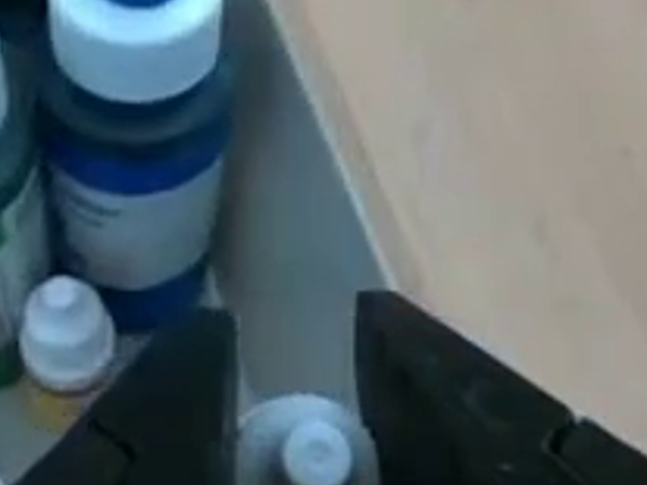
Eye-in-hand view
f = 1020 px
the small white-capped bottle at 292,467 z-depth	91 mm
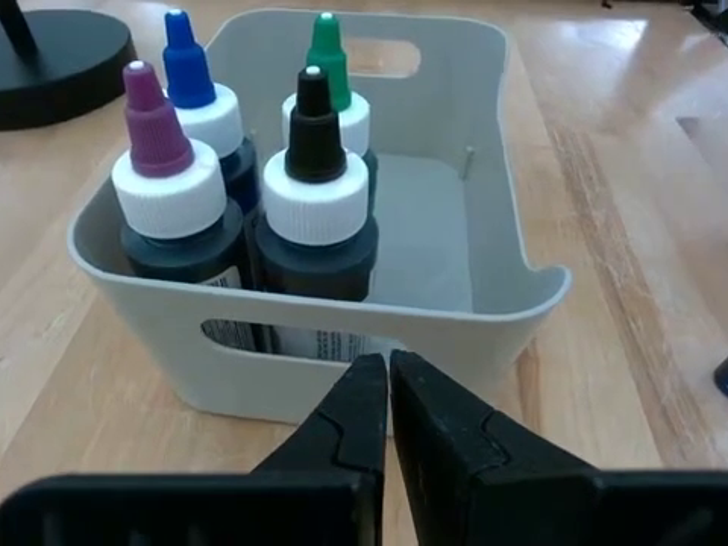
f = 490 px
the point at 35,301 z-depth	216 mm
